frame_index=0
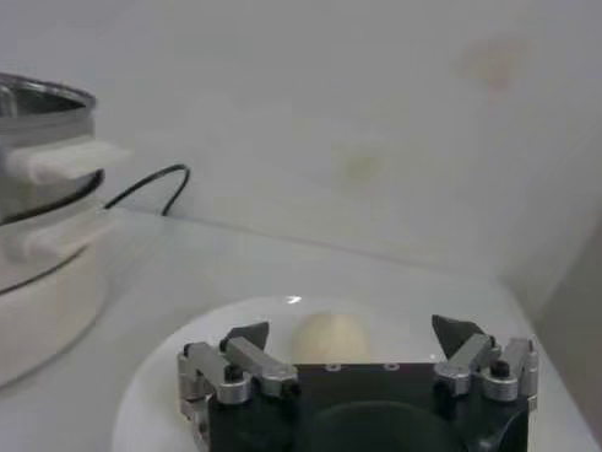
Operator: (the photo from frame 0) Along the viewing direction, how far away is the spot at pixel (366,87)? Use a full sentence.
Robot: From the lens, the spot at pixel (366,87) is about 22.0 in away.
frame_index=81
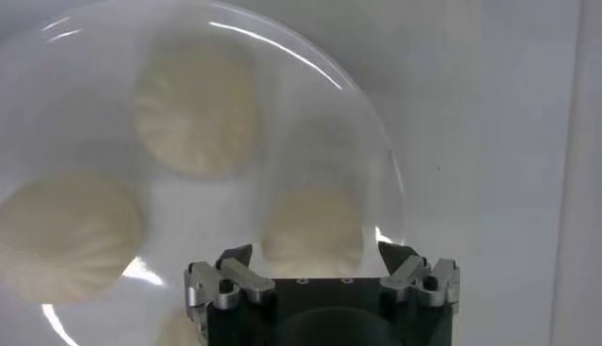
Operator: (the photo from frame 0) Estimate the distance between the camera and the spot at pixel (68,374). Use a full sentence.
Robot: The estimated depth of the spot at pixel (68,374) from the camera is 15.6 in.
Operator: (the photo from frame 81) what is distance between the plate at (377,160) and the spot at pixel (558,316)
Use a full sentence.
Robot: The vector from the plate at (377,160) to the spot at pixel (558,316) has a length of 10.5 in.
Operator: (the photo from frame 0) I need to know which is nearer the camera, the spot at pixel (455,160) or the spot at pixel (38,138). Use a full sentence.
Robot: Comparing the spot at pixel (455,160) with the spot at pixel (38,138), the nearer to the camera is the spot at pixel (38,138).
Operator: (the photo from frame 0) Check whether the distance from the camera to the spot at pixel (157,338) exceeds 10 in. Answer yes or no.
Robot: yes
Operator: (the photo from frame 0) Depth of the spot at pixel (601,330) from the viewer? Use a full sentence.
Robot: Relative to the camera, the spot at pixel (601,330) sits at a depth of 24.5 in.
